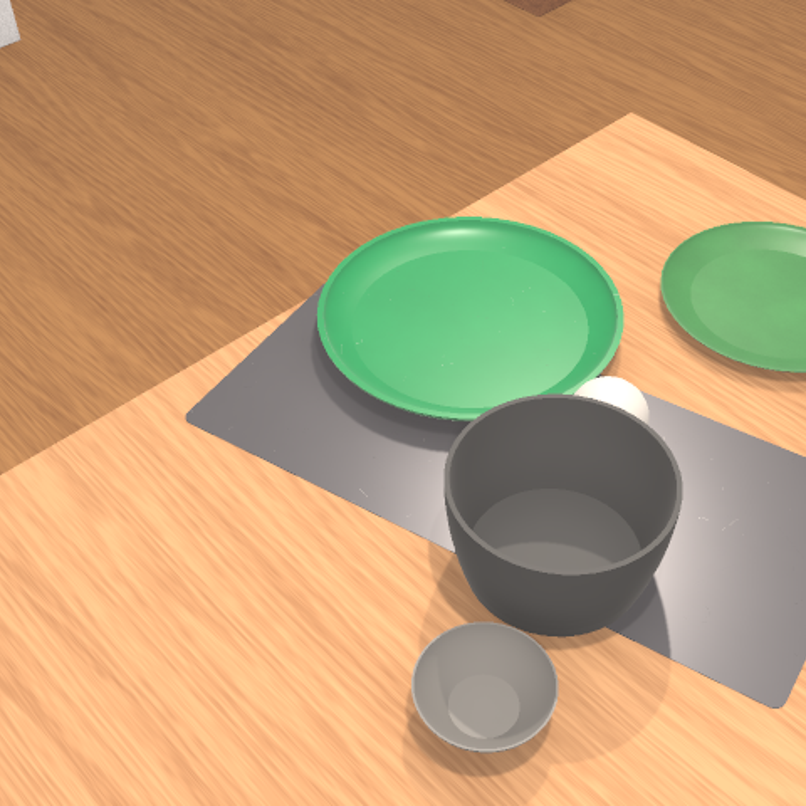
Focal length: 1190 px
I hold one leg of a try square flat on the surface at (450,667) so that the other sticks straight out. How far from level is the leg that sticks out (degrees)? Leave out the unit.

46

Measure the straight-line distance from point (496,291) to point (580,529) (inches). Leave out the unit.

9.8

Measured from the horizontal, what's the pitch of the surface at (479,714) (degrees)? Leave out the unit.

0

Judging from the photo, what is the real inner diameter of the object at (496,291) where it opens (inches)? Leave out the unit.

8.9

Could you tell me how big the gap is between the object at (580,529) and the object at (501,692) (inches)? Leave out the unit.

0.4

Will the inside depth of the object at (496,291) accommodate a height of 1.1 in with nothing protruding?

No

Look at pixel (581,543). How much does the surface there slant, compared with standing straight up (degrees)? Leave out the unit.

90

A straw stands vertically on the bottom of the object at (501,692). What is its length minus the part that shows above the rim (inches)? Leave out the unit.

1.0

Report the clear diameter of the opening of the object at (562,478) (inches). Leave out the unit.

5.4

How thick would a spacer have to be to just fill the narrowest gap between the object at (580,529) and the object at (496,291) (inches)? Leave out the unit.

1.9

